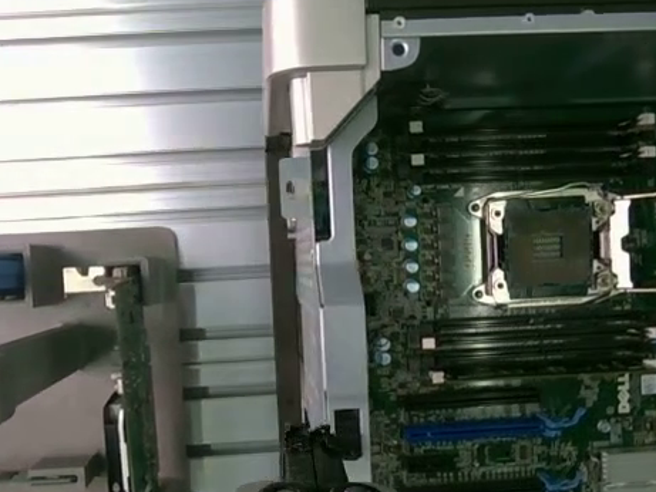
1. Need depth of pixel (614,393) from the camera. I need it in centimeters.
Pixel (614,393) sits about 38.1 centimeters away.
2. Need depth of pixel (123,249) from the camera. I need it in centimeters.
Pixel (123,249) sits about 36.1 centimeters away.
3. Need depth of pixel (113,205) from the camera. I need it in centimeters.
Pixel (113,205) sits about 36.6 centimeters away.
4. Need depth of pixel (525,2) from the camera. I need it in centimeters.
Pixel (525,2) sits about 22.4 centimeters away.
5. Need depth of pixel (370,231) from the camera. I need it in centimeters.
Pixel (370,231) sits about 36.6 centimeters away.
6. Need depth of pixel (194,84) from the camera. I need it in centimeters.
Pixel (194,84) sits about 37.4 centimeters away.
